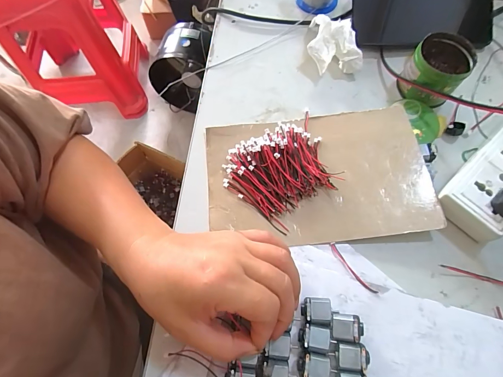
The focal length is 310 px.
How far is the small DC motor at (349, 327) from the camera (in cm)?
23.9
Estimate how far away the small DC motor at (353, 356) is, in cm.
23.3
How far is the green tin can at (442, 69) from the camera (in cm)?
31.6
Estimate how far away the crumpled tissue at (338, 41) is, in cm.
34.8
